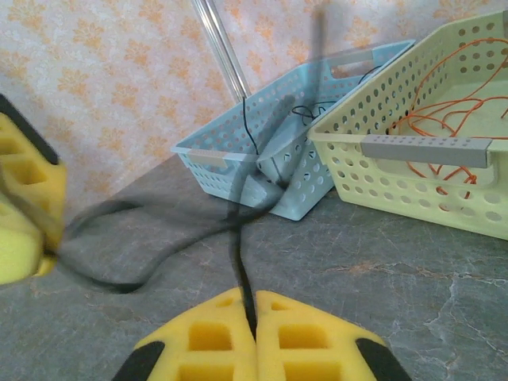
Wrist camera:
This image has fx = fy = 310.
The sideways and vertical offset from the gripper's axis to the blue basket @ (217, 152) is 4.1 cm left and 3.6 cm down.
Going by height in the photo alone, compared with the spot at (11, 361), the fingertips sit higher.
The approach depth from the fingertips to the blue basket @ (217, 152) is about 23.7 cm.
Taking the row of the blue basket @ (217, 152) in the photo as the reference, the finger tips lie below it.
